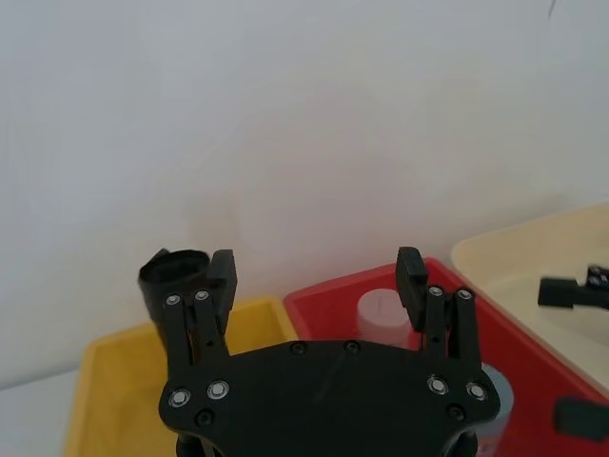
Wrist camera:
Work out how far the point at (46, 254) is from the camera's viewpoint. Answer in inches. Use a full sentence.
The depth of the point at (46, 254) is 13.8 inches.
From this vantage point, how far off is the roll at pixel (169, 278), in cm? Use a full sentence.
Measured from the camera, the roll at pixel (169, 278) is 26.1 centimetres away.
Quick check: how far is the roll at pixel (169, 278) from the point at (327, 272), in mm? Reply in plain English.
Straight-line distance, the roll at pixel (169, 278) to the point at (327, 272): 228 millimetres.
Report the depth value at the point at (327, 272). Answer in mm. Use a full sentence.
The z-distance from the camera to the point at (327, 272) is 452 millimetres.
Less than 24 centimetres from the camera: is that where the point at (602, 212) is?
No.
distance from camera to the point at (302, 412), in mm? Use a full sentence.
The distance from the camera to the point at (302, 412) is 101 millimetres.
